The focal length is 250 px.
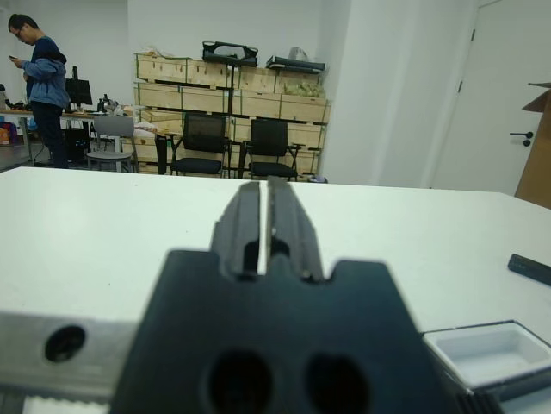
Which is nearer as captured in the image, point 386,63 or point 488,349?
point 488,349

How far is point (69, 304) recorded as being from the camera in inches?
8.73

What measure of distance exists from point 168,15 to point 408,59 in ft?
8.052

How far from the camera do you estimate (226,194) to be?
1.737ft

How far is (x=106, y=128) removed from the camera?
2.415 meters

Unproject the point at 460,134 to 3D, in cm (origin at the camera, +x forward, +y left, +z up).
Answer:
(223.8, -175.6, 65.5)

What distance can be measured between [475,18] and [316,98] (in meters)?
1.463

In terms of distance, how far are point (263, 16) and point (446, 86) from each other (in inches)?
78.09

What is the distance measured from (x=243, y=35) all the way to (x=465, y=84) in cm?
223.7

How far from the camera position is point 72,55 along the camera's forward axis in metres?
3.243

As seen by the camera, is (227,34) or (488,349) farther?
(227,34)

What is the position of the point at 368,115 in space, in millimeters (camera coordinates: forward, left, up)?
(2432, -1018, 897)

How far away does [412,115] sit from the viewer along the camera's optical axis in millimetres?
2411

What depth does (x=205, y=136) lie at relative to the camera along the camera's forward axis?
2457mm

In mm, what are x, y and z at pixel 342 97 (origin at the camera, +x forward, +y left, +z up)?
(2387, -748, 1050)

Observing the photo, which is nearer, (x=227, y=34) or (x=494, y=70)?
(x=494, y=70)

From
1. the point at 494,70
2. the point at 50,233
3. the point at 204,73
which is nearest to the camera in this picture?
the point at 50,233

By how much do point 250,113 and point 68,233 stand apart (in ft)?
8.302

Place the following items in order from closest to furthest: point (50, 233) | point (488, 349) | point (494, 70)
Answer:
point (488, 349) → point (50, 233) → point (494, 70)

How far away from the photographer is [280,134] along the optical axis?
8.233 ft

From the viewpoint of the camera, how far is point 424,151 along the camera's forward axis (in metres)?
2.520

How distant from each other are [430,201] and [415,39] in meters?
2.370

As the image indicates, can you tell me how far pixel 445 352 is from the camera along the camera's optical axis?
19.1 centimetres
